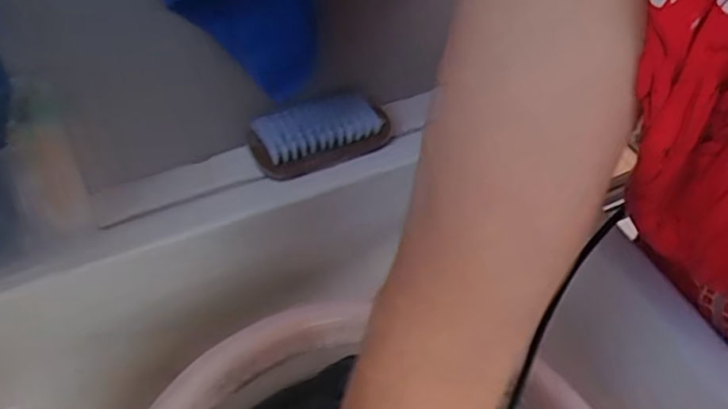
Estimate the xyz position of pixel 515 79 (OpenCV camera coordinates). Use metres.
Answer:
(0.052, -0.043, 0.215)

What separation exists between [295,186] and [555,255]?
1.037 feet

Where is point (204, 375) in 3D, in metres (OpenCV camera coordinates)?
(-0.121, 0.130, 0.472)

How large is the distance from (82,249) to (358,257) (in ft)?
0.84

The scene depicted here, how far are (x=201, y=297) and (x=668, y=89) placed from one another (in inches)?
17.43

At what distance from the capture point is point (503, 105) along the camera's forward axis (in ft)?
0.72

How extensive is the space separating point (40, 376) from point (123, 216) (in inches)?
5.51

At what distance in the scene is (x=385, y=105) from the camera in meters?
0.61

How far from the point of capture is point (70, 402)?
51.4cm

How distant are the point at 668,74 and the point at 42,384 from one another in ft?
1.62

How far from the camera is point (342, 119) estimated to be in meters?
0.53

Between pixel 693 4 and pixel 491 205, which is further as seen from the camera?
pixel 491 205

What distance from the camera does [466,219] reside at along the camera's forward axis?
0.773ft

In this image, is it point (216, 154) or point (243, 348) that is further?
point (216, 154)

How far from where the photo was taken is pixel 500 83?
218 mm

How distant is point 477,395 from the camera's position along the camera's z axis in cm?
28.5

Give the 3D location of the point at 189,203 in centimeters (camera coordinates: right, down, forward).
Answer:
(-14.4, -0.1, 51.4)

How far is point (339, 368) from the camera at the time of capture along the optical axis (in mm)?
533

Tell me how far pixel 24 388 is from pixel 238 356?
166 millimetres

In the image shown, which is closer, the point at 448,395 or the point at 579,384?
the point at 448,395

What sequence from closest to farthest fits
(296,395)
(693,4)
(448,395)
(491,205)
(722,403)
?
(693,4) → (491,205) → (448,395) → (722,403) → (296,395)

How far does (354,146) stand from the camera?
0.54m

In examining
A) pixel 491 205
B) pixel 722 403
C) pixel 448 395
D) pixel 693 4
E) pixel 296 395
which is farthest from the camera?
pixel 296 395
